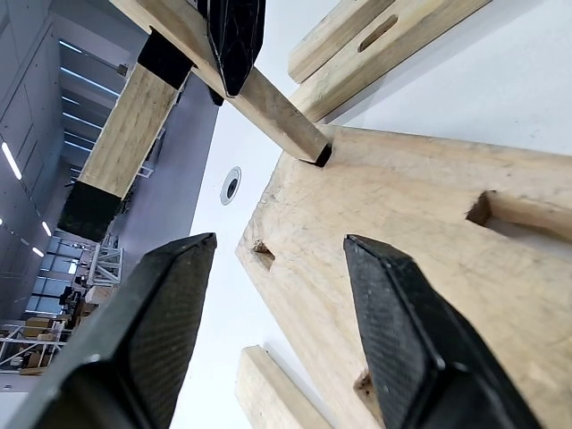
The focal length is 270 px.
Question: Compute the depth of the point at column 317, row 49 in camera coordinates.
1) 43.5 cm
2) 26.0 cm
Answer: 2)

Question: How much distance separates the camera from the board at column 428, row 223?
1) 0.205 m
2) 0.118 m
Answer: 2)

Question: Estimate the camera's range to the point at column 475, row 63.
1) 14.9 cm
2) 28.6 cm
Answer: 1)

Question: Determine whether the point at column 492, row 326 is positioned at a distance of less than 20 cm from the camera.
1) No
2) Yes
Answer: 2)

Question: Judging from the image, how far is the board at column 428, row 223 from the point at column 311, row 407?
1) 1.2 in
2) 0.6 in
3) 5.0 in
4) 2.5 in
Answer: 3)

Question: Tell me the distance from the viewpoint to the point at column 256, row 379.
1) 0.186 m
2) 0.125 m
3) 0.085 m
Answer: 1)

